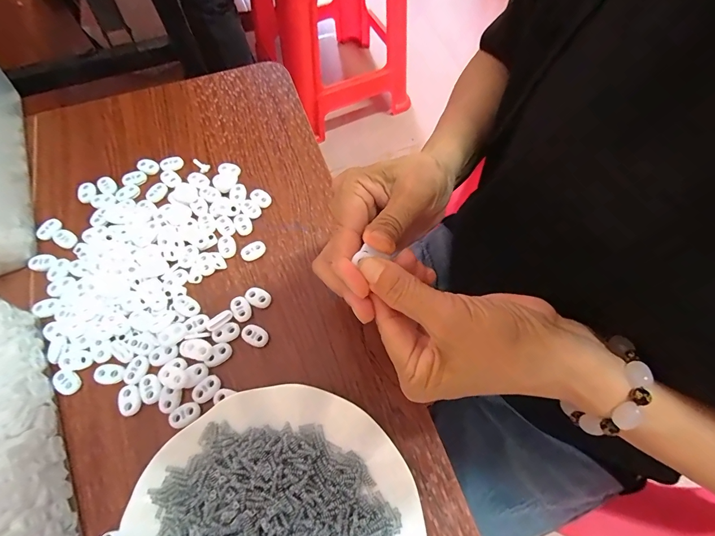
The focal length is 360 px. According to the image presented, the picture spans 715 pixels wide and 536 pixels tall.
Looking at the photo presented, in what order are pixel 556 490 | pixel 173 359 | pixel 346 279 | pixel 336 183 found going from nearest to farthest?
pixel 346 279 → pixel 336 183 → pixel 173 359 → pixel 556 490

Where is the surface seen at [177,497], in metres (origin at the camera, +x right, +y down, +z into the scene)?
(-0.119, 0.151, 0.234)

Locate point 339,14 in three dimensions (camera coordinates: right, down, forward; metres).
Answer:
(-0.059, -0.838, 1.175)

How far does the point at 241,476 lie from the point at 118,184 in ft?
0.98

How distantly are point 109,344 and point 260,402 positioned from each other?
139mm

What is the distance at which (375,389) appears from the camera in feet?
0.92

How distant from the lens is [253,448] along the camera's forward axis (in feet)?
0.81

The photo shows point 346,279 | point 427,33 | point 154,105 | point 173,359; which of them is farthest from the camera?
point 427,33

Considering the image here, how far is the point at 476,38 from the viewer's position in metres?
2.12

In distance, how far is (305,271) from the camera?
32.5 centimetres

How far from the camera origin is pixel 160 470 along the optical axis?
0.24m

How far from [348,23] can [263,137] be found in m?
1.07

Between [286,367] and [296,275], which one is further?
[296,275]

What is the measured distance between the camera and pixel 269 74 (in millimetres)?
436

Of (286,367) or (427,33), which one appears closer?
(286,367)

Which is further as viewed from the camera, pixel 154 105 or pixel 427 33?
pixel 427 33

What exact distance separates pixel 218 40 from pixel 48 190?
0.51 meters

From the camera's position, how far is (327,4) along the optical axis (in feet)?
3.70

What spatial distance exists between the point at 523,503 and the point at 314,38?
0.98 metres

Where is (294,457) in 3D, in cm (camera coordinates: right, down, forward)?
(-4.3, 13.1, 24.6)

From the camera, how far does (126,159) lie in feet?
1.22

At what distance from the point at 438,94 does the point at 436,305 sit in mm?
2289

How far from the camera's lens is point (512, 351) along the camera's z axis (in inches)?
6.58
